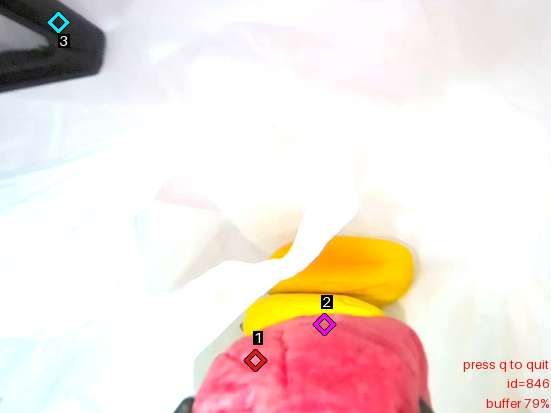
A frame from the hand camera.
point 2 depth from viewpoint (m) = 0.083
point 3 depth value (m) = 0.119
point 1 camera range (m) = 0.078
